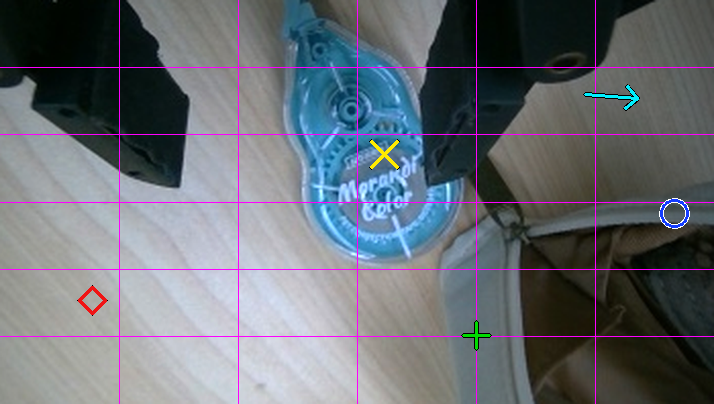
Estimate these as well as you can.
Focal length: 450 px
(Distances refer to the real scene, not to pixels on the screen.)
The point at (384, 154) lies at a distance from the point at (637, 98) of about four inches.
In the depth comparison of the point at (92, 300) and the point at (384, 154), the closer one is the point at (384, 154).
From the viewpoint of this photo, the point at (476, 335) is five inches away.
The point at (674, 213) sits four inches from the camera.
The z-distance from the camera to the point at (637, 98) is six inches.
